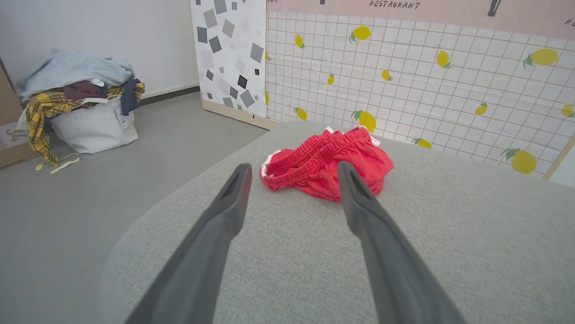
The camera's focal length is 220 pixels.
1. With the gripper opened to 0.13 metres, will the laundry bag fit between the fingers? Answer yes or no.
No.
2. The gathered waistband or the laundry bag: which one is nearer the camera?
The gathered waistband is the nearer one.
